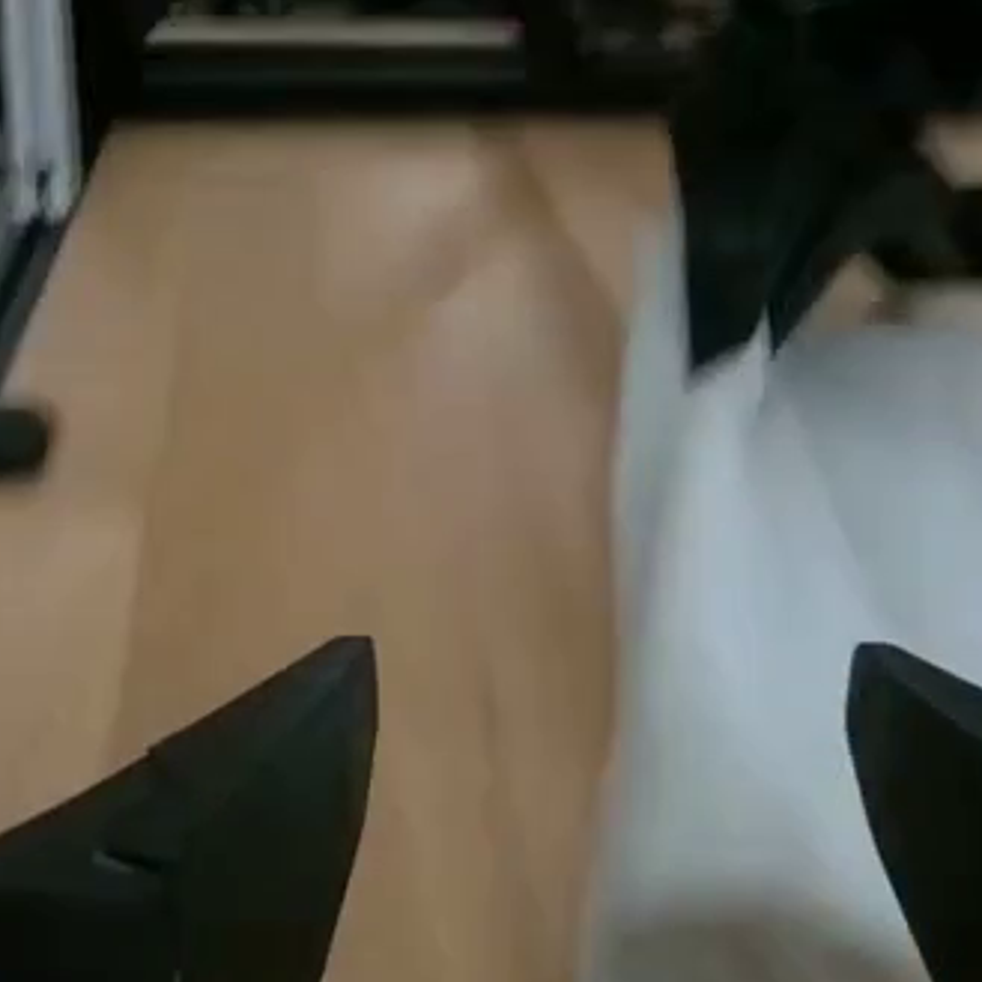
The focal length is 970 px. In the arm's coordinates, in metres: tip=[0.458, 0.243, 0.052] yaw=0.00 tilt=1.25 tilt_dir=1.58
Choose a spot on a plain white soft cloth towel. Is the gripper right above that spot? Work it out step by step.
Plain white soft cloth towel: at (887, 488)
Where the gripper would land: (612, 943)
Error right in the picture: about 0.077 m
Error up in the picture: about 0.121 m
Picture right, in the arm's axes = (cos(yaw), sin(yaw)) = (cos(0.00), sin(0.00)) = (1.000, 0.000)
Picture up, in the arm's axes = (-sin(yaw), cos(yaw)) = (0.000, 1.000)
Move = error right * picture right + error up * picture up = 0.077 * (1.000, 0.000) + 0.121 * (0.000, 1.000) = (0.077, 0.121) m
Goal = tip + move = (0.458, 0.243) + (0.077, 0.121) = (0.535, 0.364) m
Length of the move = sqrt(0.077^2 + 0.121^2) = 0.143 m
Lined up (within 0.02 m)? 0.143 >= 0.02, so no
